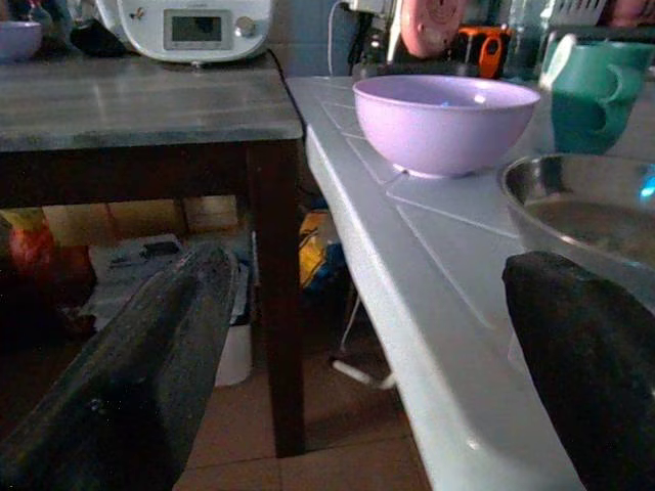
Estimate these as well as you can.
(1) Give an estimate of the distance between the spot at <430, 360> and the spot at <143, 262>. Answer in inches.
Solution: approx. 37.6 in
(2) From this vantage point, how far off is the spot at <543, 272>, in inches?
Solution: approx. 3.4 in
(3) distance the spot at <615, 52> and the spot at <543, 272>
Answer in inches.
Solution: approx. 12.8 in
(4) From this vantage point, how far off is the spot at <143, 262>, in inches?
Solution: approx. 39.1 in
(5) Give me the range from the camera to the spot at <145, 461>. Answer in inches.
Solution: approx. 2.5 in
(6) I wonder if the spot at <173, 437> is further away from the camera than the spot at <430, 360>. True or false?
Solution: false
